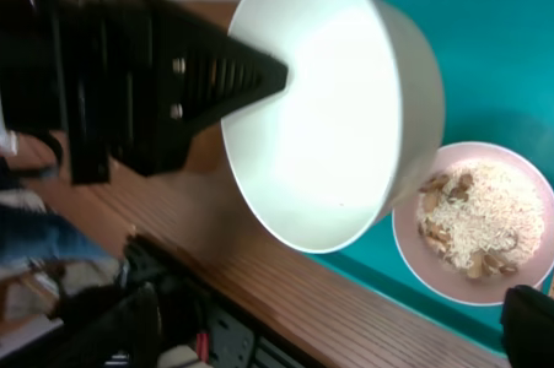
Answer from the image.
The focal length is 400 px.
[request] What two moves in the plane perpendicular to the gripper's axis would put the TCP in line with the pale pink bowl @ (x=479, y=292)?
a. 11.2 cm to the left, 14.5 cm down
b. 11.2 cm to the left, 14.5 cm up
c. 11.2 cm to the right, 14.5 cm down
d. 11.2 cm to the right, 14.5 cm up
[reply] c. 11.2 cm to the right, 14.5 cm down
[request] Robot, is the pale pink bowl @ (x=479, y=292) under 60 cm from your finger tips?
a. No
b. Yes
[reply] b. Yes
